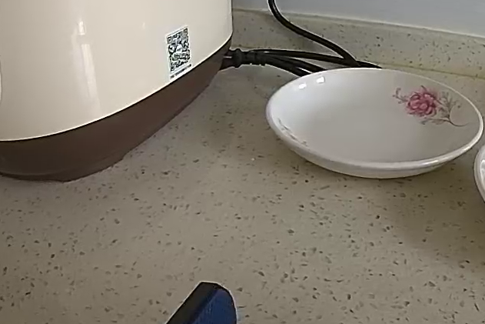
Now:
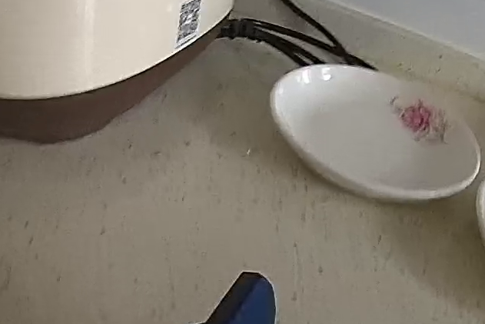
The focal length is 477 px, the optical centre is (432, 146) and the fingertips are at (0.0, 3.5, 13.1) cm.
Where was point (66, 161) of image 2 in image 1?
[86, 191]
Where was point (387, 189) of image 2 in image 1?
[381, 166]
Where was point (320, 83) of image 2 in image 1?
[316, 87]
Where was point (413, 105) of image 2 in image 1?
[418, 92]
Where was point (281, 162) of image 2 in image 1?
[283, 162]
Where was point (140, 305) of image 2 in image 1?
[147, 302]
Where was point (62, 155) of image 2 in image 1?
[83, 188]
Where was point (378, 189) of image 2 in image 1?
[372, 167]
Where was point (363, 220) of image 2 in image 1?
[363, 201]
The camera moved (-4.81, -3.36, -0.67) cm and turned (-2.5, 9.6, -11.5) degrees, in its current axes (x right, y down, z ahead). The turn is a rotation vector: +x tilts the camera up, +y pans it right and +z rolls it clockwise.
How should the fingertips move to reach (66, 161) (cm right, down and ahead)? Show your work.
Match in image 1: (86, 191)
Lens distortion: too large to triangulate
Depth ≈ 19.6 cm
Right of the camera ≈ -19.3 cm
Down from the camera ≈ 0.8 cm
Offset = (right, down, depth) - fingertips = (-19.3, 0.8, 19.6) - (0.0, 3.5, 13.1) = (-19.3, -2.7, 6.5) cm
Would closing now pinch that exact spot? no
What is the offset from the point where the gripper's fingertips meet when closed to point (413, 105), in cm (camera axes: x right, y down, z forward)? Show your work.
Match in image 1: (418, 92)
Lens distortion: small
Without the rotation = (418, 92) rotated by (2.5, -9.6, 11.5) degrees = (351, 60)
Shift in x = 351 - 413 = -62 px
Pixels from centre = 351 - 432 = -81 px
Depth = (focal length × move right - pixels from centre × move ahead) / shift = (477 × (-4.81) - (-81) × (-0.67)) / (-62) = (-2294.37 - 54.27) / (-62) = -2348.64 / (-62) = 37.9 cm
Right of the camera = (x - centre x) × depth / focal length = (413 - 432) × 37.9 / 477 = -1.5 cm
Down from the camera = (y - centre y) × depth / focal length = (105 - 146) × 37.9 / 477 = -3.3 cm
Offset = (right, down, depth) - fingertips = (-1.5, -3.3, 37.9) - (0.0, 3.5, 13.1) = (-1.5, -6.8, 24.8) cm
Would closing now pinch that exact spot? no
